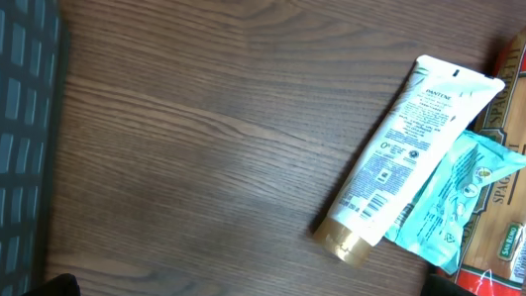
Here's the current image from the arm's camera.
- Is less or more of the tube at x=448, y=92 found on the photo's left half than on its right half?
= less
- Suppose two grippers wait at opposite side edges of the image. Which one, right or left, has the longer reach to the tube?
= left
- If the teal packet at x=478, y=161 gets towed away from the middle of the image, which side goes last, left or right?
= left
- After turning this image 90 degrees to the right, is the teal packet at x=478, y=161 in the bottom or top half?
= bottom
